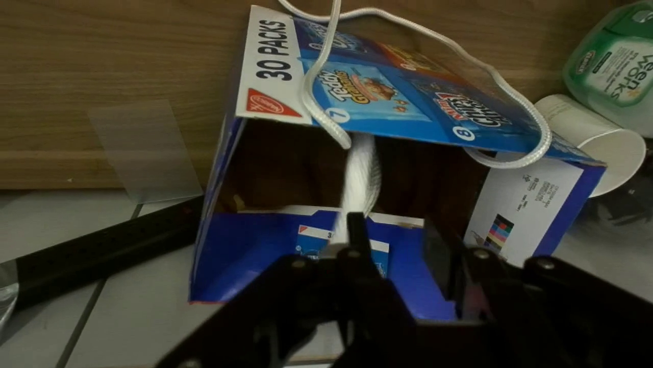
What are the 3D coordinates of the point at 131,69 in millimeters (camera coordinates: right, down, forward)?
(-210, -125, 403)

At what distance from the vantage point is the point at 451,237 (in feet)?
0.467

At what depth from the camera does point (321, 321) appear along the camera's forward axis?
0.396 ft

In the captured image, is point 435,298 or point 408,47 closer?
point 435,298

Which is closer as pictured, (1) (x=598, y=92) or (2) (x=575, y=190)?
(2) (x=575, y=190)

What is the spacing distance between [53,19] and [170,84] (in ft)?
0.383

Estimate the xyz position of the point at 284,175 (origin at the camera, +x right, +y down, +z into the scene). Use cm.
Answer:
(-5.6, -1.4, 48.7)

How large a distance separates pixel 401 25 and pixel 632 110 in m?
0.239

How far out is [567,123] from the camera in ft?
1.333

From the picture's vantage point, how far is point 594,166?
228mm

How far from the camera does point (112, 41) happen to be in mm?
384

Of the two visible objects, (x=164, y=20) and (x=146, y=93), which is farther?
(x=146, y=93)

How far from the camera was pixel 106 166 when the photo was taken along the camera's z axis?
18.49 inches

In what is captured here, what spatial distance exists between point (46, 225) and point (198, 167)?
0.189m

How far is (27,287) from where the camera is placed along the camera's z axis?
35.3 centimetres

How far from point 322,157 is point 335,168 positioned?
0.94 inches

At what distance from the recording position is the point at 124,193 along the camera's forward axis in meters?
0.504

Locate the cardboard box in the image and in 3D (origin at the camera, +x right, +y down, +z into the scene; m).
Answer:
(408, 112), at (0.047, -0.042, 0.216)
